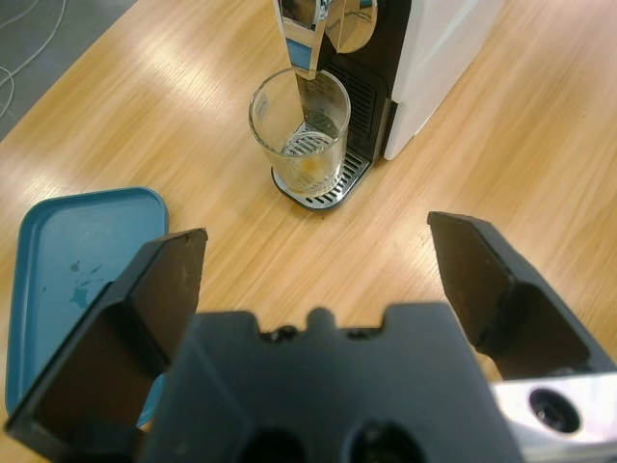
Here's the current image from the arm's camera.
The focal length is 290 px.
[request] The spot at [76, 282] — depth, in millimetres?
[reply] 303mm
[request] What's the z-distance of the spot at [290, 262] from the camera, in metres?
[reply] 0.292m
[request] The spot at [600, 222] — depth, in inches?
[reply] 10.9in
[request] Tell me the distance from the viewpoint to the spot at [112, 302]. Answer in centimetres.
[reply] 7.0cm
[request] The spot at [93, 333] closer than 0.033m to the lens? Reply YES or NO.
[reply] NO
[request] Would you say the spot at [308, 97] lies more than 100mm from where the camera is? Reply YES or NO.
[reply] YES
